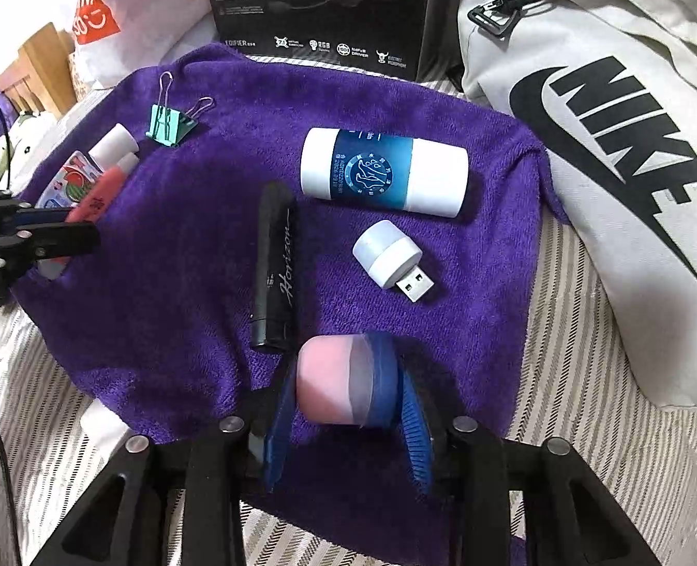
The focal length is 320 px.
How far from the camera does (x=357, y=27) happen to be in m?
0.193

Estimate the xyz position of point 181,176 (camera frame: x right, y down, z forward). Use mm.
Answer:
(-105, -67, 173)

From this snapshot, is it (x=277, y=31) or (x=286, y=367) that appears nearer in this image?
(x=286, y=367)

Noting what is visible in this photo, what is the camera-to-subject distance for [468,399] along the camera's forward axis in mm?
99

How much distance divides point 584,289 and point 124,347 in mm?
249

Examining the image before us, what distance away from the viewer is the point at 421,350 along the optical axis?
0.128 metres

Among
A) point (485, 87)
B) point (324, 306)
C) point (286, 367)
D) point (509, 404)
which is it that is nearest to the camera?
point (509, 404)

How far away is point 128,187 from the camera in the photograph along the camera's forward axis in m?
0.174

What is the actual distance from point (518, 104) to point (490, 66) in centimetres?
4.0

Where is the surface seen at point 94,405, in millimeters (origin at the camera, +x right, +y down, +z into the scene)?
(-135, 65, 121)

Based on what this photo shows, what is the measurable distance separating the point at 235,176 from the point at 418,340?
0.134 m

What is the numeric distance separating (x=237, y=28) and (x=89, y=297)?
0.272m

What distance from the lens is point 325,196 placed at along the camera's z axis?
147 millimetres

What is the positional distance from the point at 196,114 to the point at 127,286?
0.142 meters

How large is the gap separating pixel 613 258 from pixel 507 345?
0.087m

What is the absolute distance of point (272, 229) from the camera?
13.4cm

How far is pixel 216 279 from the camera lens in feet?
0.470

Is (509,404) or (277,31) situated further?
(277,31)

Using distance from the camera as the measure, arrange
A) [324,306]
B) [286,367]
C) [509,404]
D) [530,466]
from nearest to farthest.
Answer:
1. [530,466]
2. [509,404]
3. [286,367]
4. [324,306]

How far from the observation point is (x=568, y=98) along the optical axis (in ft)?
0.360

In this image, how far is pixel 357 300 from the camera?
0.138 metres

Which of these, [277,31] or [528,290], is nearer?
[528,290]

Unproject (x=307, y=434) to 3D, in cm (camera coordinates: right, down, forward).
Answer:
(-1.6, 6.0, 11.4)
